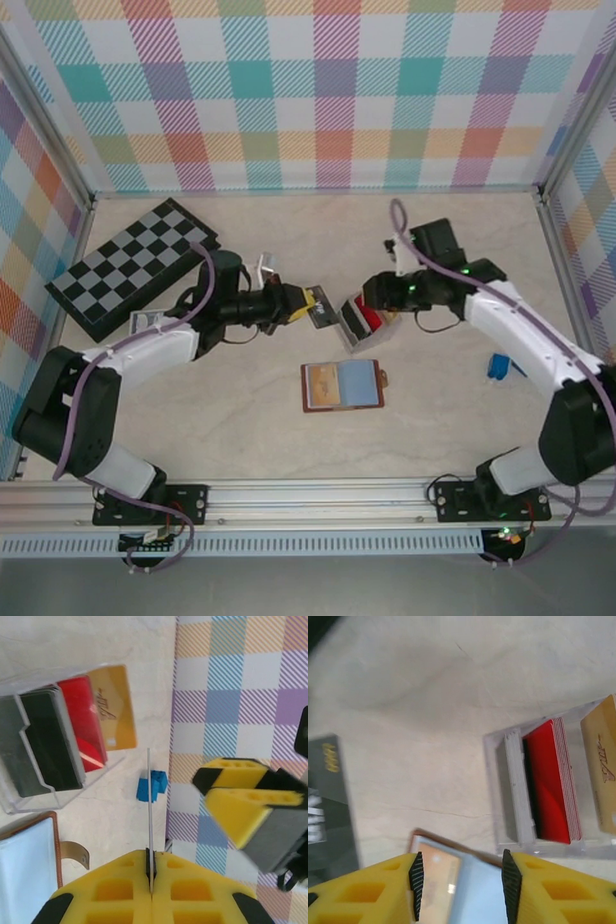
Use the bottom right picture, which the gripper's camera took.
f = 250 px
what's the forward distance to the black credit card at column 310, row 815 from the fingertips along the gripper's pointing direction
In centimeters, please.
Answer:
4.6cm
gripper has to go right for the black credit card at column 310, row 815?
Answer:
no
